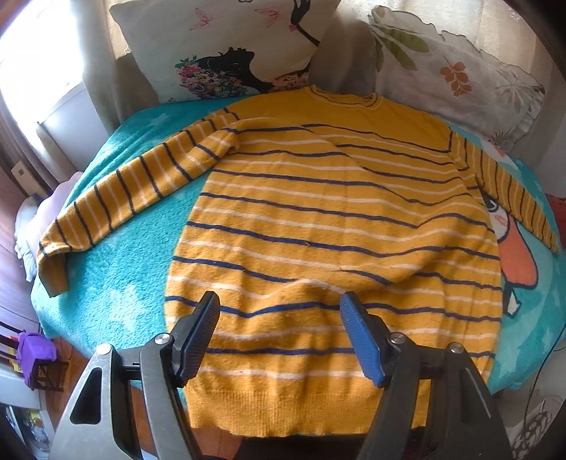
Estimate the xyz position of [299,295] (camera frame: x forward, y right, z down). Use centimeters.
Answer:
(15.6, 1.4, 4.3)

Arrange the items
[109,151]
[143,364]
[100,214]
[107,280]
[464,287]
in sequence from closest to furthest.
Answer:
[143,364], [464,287], [107,280], [100,214], [109,151]

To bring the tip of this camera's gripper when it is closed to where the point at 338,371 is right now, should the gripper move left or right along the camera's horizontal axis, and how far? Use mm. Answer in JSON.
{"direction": "right", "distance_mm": 45}

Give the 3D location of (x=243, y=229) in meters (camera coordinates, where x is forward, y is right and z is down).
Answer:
(0.211, -0.036, -0.008)

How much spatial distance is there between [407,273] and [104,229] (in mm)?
353

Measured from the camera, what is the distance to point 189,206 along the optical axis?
0.237 m

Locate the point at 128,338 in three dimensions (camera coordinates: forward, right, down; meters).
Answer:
(0.164, -0.154, 0.103)

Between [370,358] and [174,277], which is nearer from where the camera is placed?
[370,358]

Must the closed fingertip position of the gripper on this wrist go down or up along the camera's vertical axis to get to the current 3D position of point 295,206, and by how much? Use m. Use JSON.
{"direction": "up", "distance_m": 0.067}

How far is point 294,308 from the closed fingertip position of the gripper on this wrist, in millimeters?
30

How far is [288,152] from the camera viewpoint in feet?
0.840

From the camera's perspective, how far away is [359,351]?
0.266ft

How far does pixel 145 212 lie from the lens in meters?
0.237

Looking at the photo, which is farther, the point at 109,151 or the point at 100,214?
the point at 109,151

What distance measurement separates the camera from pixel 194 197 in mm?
243

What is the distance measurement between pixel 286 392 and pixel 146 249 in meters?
0.200

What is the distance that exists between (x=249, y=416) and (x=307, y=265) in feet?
0.456

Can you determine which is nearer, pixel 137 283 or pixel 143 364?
pixel 143 364

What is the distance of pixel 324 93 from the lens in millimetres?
343

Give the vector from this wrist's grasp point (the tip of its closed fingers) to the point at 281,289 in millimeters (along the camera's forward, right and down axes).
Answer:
(34, 1, 6)

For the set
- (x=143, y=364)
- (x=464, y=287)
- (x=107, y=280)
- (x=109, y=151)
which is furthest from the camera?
(x=109, y=151)

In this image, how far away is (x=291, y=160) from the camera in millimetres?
250

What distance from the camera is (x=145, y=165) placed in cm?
24.6

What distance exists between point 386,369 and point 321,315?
0.320ft

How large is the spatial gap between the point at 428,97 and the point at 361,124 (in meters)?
0.193

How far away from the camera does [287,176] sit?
0.792 feet

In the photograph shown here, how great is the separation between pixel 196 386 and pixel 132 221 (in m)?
0.210
